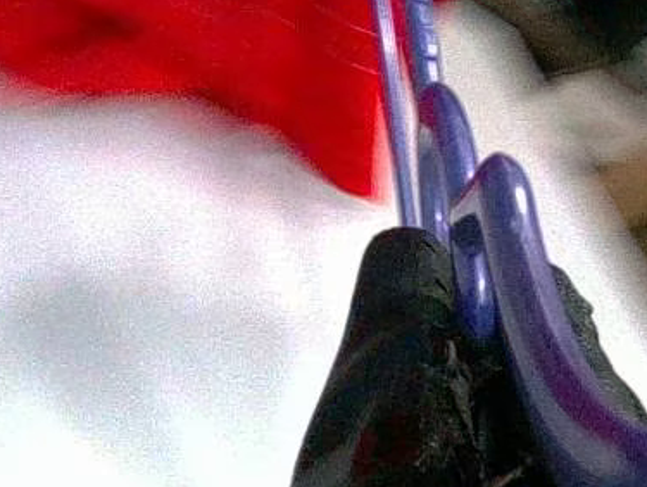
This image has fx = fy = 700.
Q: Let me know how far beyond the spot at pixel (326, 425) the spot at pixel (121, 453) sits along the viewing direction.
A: 10.1 centimetres
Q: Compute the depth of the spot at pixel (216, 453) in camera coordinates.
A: 18.2 centimetres
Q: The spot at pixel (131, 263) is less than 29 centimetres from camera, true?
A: Yes
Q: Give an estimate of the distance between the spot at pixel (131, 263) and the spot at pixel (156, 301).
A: 1.3 centimetres
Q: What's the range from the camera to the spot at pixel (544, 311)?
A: 6.7 centimetres
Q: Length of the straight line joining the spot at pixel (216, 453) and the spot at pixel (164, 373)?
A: 2.4 centimetres
